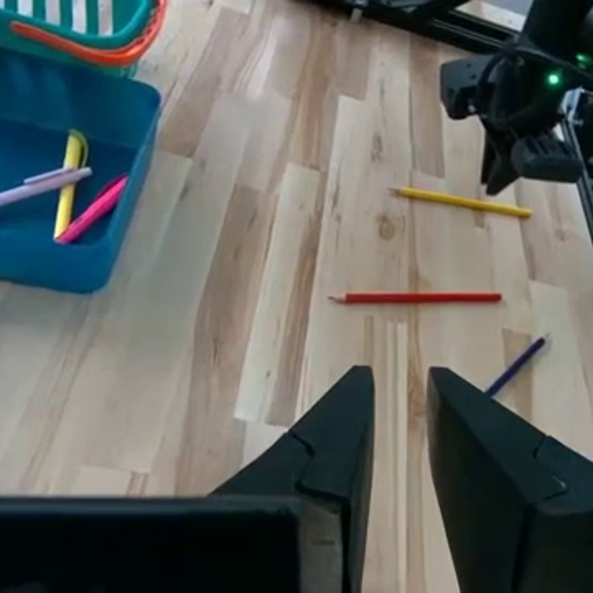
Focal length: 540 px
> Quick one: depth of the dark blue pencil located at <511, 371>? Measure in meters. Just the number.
0.479
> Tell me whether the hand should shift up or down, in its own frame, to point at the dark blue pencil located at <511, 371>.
down
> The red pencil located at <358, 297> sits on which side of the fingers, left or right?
left
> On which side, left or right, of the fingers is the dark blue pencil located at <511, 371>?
right
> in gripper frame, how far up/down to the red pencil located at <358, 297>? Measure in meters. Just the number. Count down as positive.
0.104
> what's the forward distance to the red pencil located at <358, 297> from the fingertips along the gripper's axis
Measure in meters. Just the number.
0.350
